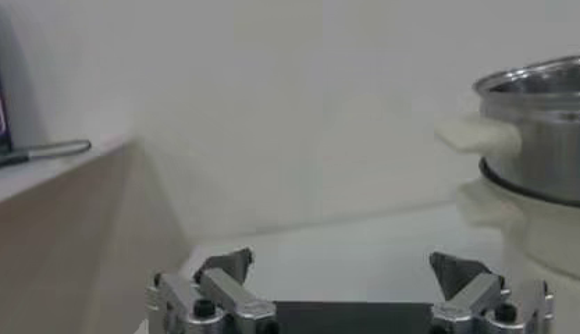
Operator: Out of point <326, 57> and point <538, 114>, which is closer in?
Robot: Point <538, 114>.
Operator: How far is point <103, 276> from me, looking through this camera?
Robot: 83.8 cm.
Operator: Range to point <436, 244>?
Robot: 59.1 cm.
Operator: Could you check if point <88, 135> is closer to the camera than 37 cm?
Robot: Nope.
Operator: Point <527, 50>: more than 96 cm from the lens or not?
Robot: Nope.
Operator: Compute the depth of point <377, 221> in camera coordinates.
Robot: 70.1 cm.
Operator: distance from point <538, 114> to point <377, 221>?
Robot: 42.4 cm.
